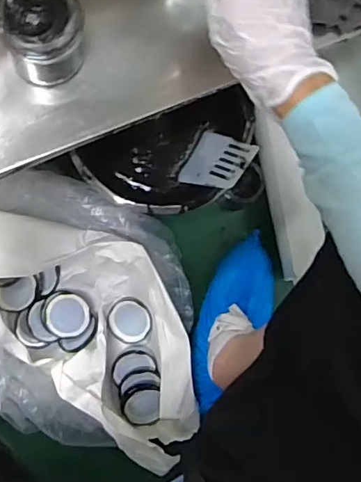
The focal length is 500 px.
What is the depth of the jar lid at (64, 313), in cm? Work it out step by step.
Edge pixels: (43, 316), (91, 316)
Real size: about 7.0 cm
Apparent size = 91 - 43 = 48 px
Depth = focal length * real size / apparent size = 500 * 7.0 / 48 = 72.9 cm
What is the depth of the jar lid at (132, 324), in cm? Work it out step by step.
Edge pixels: (129, 298), (129, 344)
Real size: about 6.7 cm
Apparent size = 344 - 298 = 46 px
Depth = focal length * real size / apparent size = 500 * 6.7 / 46 = 72.8 cm
